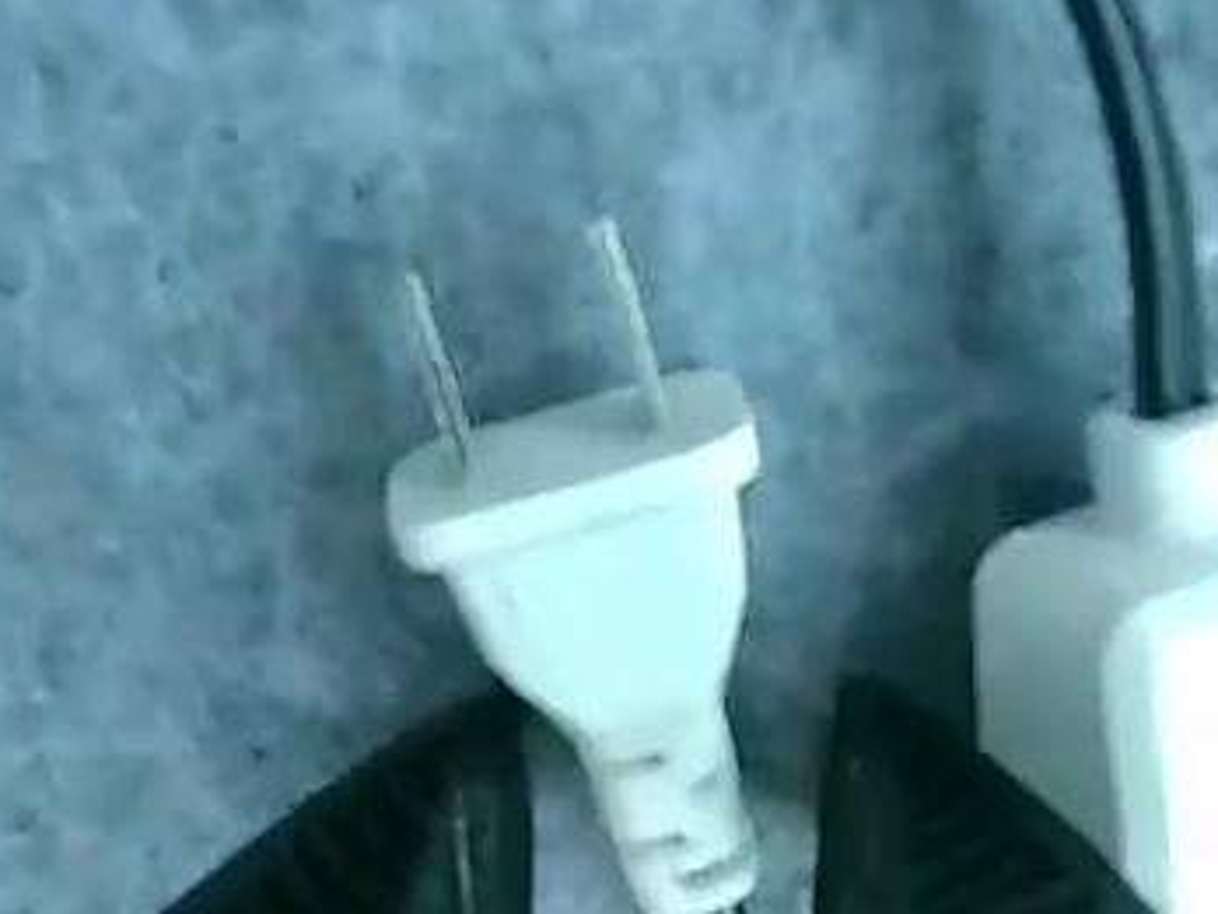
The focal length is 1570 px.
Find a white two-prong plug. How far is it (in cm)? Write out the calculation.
Location: (579, 530)
Edge pixels: (414, 568), (743, 571)
Apparent span = sqrt((743 - 414)**2 + (571 - 568)**2) = 329 px
Physical span ~ 2.2 cm
Depth = focal length * physical span / apparent span = 1570 * 2.2 / 329 = 10.5 cm
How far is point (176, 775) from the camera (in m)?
0.12
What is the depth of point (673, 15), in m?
0.10
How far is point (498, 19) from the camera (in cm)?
9.9
